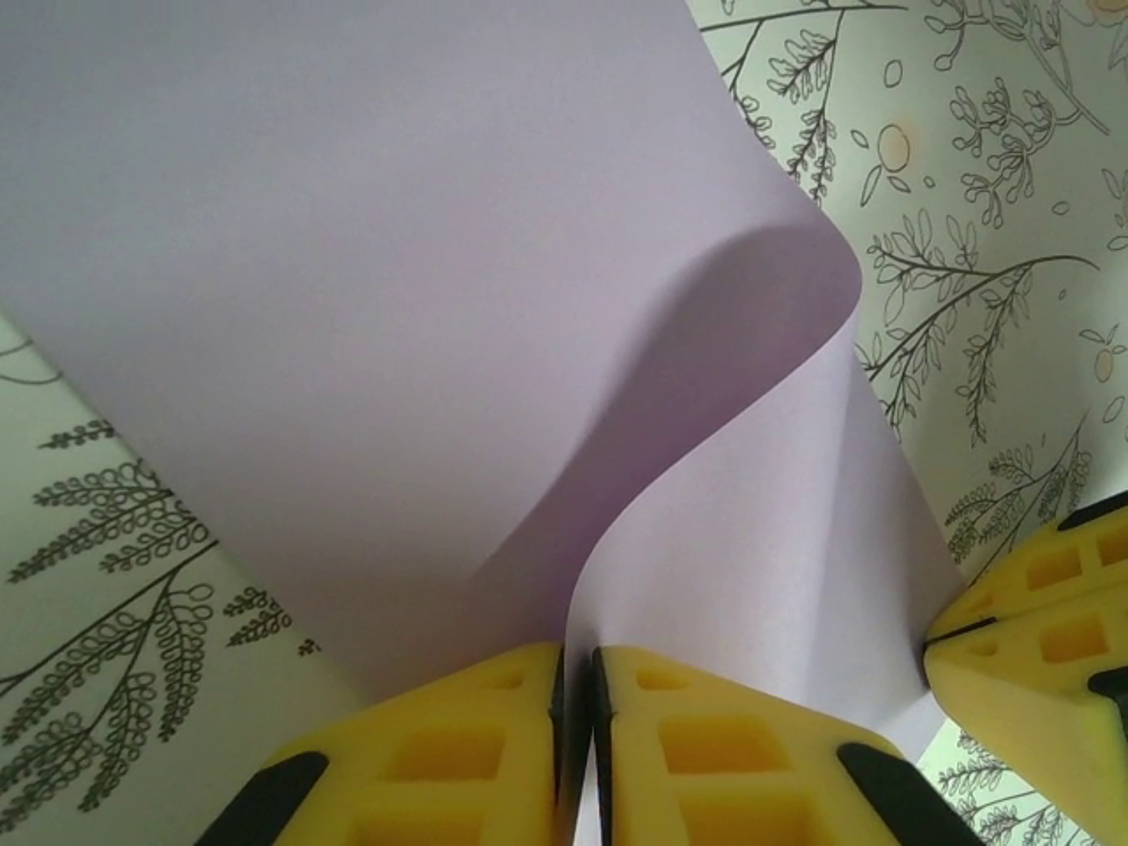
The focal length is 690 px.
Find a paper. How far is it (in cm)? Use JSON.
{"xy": [429, 312], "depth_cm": 8.8}
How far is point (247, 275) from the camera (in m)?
0.078
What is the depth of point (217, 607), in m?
0.078
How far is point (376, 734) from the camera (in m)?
0.068
